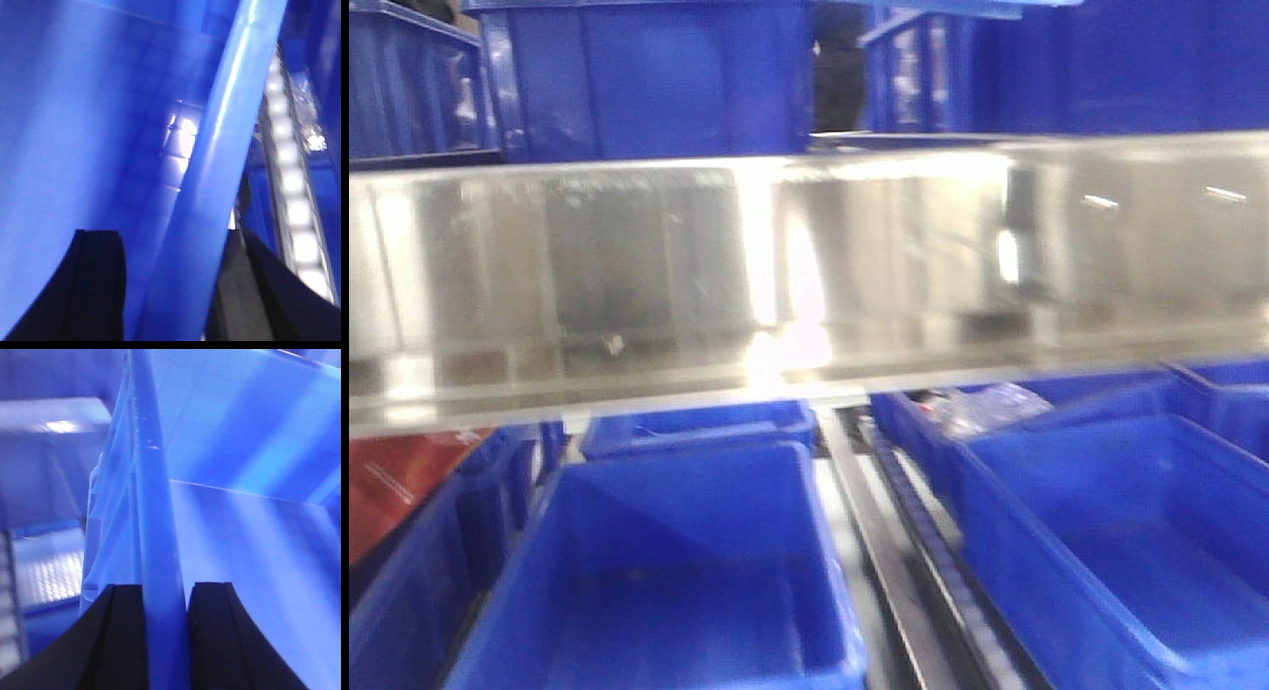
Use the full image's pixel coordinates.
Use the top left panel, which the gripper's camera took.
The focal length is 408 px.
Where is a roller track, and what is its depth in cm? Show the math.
Pixel: (291, 201)
Edges: (270, 184), (308, 176)
Size in pixels = sqrt((308 - 270)^2 + (184 - 176)^2) = 39 px
Real size ≈ 4.1 cm
Distance = focal length * real size / size in pixels = 408 * 4.1 / 39 = 42.9 cm
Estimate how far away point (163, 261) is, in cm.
11.7
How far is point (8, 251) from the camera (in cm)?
26.2
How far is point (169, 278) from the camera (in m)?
0.109
